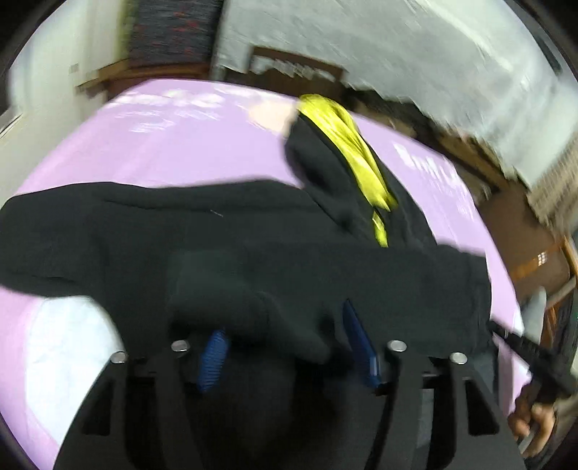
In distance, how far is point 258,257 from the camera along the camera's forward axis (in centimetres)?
15.7

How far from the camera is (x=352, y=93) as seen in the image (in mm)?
847

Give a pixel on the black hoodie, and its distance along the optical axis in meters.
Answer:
(224, 231), 0.165 meters

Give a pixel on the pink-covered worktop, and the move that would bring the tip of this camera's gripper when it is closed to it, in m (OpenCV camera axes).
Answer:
(163,145), offset (-0.157, -0.161, 0.093)

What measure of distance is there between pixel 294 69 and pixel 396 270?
778mm

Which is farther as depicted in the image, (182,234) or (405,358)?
(182,234)

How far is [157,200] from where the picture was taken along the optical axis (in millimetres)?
165

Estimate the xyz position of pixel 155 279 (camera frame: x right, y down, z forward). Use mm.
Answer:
(-92, 22, 131)

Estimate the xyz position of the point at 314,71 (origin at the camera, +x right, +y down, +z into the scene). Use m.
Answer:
(0.085, -0.615, 0.601)

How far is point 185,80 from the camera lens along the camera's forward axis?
14.10 inches

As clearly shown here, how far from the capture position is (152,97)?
0.959ft

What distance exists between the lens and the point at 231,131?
27.3 centimetres

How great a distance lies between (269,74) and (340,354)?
0.881 meters

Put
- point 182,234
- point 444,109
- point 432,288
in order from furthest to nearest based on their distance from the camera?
point 444,109 > point 432,288 > point 182,234

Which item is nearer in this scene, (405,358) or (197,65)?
(405,358)

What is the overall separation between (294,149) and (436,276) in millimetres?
221

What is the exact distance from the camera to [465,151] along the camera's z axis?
0.819 metres

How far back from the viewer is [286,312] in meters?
0.134

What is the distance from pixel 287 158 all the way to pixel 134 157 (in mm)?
191
